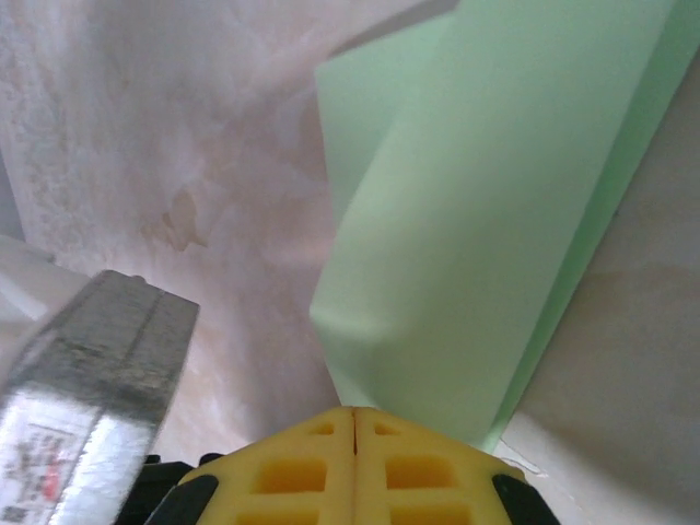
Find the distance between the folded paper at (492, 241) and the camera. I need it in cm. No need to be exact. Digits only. 7
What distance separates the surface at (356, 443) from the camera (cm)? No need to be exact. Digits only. 7
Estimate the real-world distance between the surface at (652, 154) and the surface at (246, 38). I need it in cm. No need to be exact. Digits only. 12
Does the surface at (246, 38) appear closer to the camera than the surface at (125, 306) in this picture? No.
